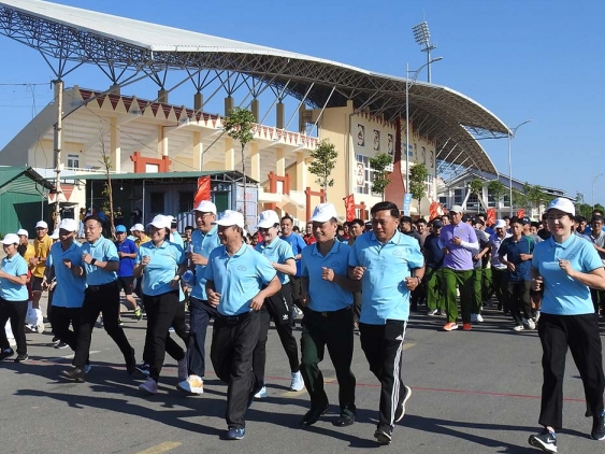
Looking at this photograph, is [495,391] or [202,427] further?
[495,391]

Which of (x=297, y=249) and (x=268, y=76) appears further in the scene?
(x=268, y=76)

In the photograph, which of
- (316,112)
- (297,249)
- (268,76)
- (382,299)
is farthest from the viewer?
(316,112)

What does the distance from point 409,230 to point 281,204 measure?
40.4 meters

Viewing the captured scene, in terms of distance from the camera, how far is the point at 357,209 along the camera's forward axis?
63764 millimetres

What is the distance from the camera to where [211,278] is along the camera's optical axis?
6407mm

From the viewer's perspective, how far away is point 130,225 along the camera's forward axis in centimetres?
3700

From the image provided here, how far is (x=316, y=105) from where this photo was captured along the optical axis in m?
67.4

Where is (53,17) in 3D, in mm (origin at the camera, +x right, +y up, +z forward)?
(-12971, 10875, 38997)

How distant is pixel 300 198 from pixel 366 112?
45.2 feet

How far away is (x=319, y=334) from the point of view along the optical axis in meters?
6.32

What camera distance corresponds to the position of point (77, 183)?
125 feet

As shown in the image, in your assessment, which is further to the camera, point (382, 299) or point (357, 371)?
point (357, 371)

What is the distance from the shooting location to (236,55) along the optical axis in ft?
154

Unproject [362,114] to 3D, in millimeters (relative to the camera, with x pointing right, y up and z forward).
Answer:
(5409, 10102, 67839)

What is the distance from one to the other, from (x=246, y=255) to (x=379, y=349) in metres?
1.35

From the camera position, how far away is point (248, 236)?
15.6m

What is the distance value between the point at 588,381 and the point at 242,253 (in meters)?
2.90

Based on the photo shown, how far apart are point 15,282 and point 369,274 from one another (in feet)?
17.3

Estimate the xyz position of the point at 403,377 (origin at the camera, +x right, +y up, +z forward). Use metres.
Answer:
(1.13, -1.68, 8.45)

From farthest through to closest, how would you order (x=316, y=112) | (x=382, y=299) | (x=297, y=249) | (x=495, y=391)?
(x=316, y=112)
(x=297, y=249)
(x=495, y=391)
(x=382, y=299)

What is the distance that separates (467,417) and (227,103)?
48807mm

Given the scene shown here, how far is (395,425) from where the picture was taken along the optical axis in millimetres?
6255
